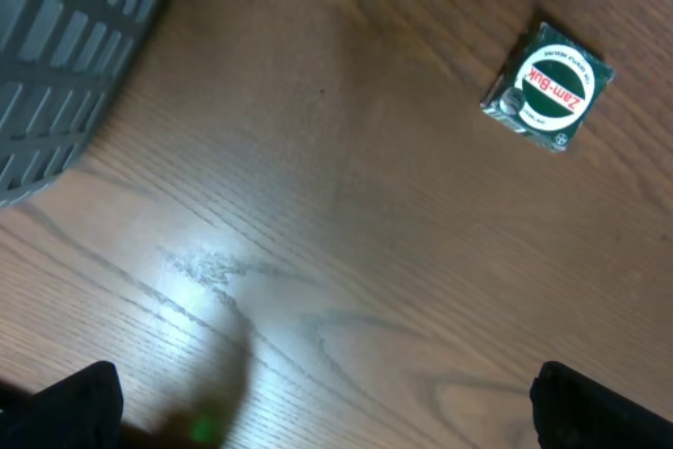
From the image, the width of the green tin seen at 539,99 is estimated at 6 centimeters.
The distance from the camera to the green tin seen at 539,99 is 29 centimeters.
